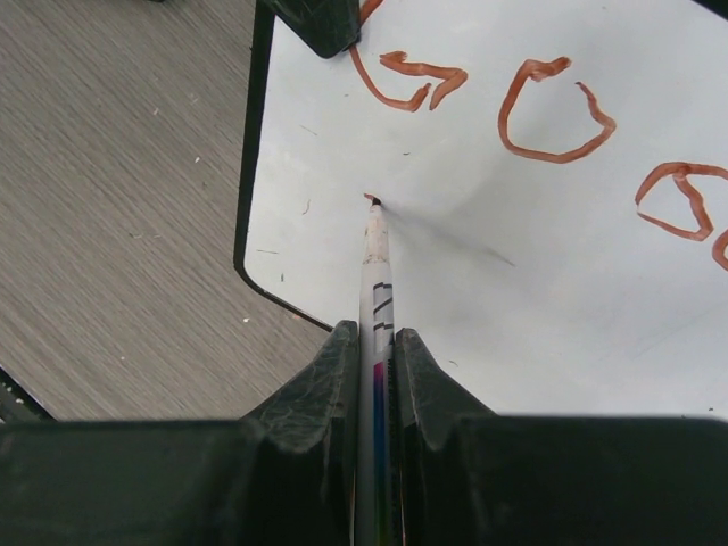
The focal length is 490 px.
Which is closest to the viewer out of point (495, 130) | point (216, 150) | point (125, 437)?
point (125, 437)

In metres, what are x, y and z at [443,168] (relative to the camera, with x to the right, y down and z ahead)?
(0.025, -0.033, 0.155)

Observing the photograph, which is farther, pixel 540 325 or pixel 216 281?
pixel 216 281

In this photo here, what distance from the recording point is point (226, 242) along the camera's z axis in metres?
0.286

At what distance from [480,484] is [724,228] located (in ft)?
0.450

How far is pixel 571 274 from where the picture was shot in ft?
0.541

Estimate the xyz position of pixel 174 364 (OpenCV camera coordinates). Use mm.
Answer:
(-111, 54, 295)

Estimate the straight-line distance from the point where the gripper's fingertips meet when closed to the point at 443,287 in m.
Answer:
0.058

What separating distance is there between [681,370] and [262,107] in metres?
0.179

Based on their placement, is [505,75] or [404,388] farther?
[505,75]

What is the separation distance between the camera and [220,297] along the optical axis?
290 mm

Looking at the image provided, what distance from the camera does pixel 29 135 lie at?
11.31 inches

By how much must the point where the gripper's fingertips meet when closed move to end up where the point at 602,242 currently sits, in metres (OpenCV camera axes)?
(0.071, -0.029, 0.002)

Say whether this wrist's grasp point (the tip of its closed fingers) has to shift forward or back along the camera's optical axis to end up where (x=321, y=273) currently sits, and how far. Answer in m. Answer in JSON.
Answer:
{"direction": "forward", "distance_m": 0.073}

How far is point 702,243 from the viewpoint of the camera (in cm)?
13.8

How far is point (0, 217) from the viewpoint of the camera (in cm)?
29.3

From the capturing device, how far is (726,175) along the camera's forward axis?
120mm

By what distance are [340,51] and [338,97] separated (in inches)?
0.58

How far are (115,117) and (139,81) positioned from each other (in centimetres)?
2.5

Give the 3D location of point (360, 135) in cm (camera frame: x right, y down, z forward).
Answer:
(-0.1, -4.4, 15.7)

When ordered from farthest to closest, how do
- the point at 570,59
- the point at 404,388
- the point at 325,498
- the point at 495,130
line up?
the point at 495,130
the point at 570,59
the point at 404,388
the point at 325,498

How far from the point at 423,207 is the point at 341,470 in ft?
0.346

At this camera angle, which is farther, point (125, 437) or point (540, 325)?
point (540, 325)

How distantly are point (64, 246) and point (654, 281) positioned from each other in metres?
0.302

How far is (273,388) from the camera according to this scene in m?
0.294

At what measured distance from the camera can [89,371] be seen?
0.980ft

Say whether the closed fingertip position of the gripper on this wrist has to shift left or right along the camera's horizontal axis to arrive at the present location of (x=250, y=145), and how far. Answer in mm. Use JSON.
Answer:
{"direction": "left", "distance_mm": 45}
